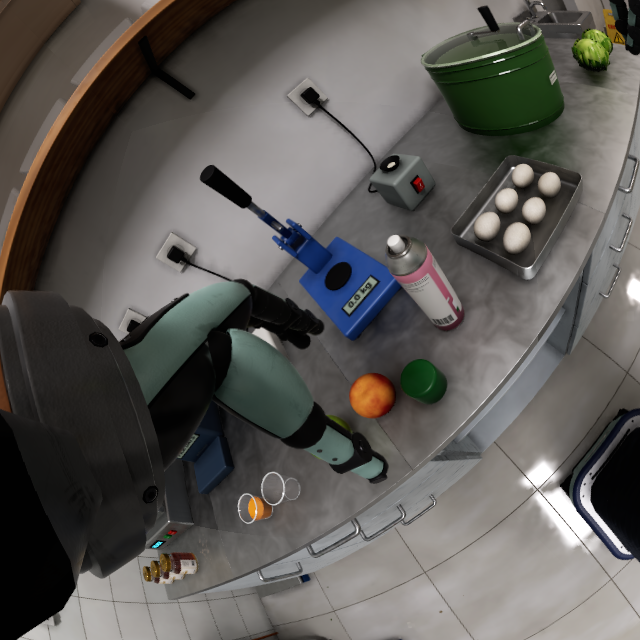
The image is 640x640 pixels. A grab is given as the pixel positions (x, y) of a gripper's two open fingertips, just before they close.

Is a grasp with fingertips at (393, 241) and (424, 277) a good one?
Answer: Yes

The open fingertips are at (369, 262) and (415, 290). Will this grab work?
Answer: No

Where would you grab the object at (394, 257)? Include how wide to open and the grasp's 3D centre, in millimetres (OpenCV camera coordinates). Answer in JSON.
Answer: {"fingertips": [[380, 267], [435, 253]], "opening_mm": 72, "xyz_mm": [99, -69, 305]}

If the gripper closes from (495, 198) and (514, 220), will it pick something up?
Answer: Yes

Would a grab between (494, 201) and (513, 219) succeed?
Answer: Yes

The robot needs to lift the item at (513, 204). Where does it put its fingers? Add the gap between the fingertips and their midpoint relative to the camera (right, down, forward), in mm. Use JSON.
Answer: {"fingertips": [[491, 215], [524, 198]], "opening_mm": 75, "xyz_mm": [335, -202, 387]}

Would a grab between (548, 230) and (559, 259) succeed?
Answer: Yes

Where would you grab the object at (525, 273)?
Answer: [[541, 246], [551, 266]]

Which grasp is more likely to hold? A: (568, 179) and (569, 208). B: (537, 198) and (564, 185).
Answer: B

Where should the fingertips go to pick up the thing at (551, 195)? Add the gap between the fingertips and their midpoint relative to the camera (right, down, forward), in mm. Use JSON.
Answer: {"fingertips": [[536, 200], [562, 180]], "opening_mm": 78, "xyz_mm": [403, -227, 332]}

